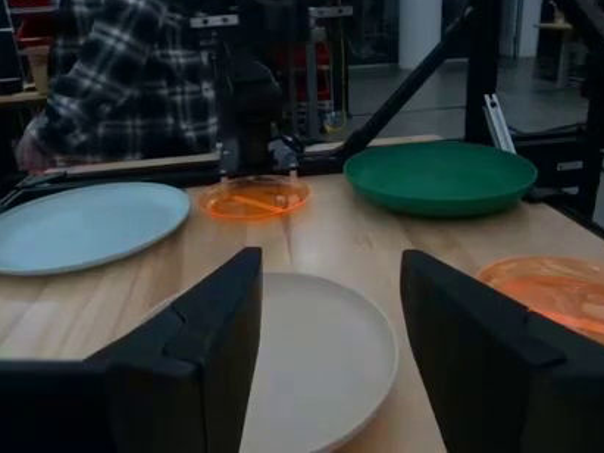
(1) What distance along the pointing axis separates the jaws from the beige plate near (316, 356)?
A) 907 millimetres
B) 95 millimetres
C) 202 millimetres
D) 428 millimetres
Solution: C
(2) you need to point at the beige plate near (316, 356) - up or down in your camera picture?
A) up
B) down
Solution: B
